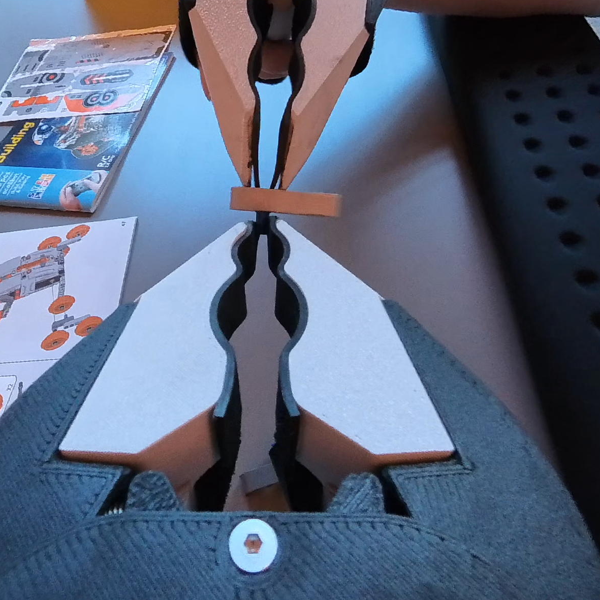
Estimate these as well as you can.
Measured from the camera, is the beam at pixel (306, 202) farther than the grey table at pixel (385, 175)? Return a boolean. false
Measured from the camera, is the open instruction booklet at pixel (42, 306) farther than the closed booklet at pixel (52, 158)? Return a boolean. false
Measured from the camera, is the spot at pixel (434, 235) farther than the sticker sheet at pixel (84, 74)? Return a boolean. false
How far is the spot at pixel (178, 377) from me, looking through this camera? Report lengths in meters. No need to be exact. roughly 0.08 meters
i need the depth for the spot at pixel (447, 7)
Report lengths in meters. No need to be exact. roughly 0.27 meters
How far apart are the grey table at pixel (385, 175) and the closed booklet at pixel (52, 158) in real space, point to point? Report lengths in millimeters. roughly 259 millimeters
